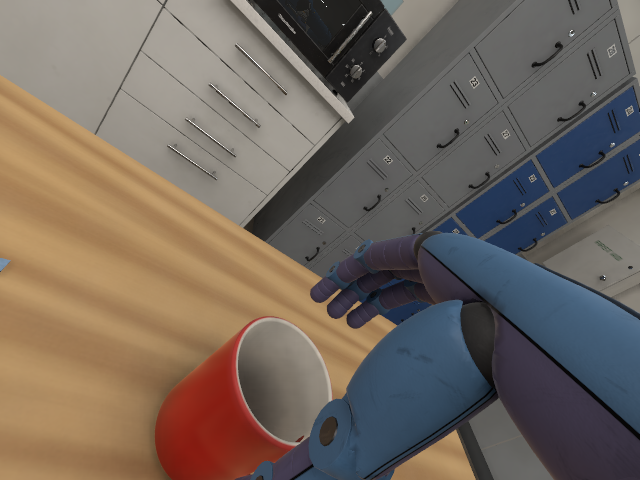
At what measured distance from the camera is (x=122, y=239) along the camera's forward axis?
0.270 m

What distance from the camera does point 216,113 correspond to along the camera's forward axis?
1038 millimetres

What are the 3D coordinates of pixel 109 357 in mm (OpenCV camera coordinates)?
(-146, 81, 205)

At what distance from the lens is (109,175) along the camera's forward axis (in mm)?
305

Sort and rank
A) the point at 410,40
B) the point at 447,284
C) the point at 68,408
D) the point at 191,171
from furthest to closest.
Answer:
the point at 410,40
the point at 191,171
the point at 68,408
the point at 447,284

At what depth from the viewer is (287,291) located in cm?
40.1

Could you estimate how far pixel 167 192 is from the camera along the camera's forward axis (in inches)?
13.84

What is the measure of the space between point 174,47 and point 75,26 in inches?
10.57

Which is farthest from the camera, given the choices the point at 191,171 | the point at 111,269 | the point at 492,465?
the point at 492,465

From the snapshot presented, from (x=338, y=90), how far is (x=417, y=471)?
3.304ft

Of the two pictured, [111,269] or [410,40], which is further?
[410,40]

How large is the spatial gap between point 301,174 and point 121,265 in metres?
1.503

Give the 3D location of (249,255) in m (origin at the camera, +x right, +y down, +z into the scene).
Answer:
(-0.093, 0.020, 0.390)

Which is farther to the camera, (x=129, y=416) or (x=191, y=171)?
(x=191, y=171)

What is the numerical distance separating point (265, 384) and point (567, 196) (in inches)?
75.25

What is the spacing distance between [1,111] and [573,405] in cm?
41.3

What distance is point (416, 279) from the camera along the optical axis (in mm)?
167

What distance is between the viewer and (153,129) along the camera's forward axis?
105.3 cm

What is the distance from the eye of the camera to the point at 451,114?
48.81 inches

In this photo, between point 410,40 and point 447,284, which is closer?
point 447,284

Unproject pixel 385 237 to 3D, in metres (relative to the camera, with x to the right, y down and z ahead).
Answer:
(0.358, -0.014, 1.622)

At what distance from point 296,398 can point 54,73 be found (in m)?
1.251

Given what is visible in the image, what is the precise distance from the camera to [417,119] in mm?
1241
